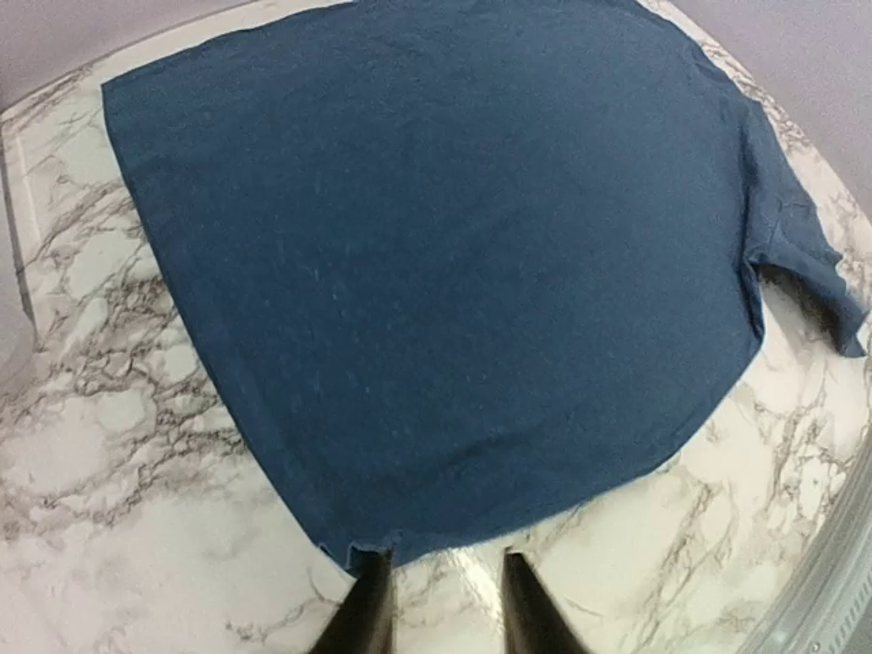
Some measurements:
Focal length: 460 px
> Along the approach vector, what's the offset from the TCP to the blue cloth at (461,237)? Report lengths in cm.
23.0 centimeters
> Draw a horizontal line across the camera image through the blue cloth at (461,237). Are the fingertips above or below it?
below
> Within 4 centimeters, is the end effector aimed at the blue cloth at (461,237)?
yes
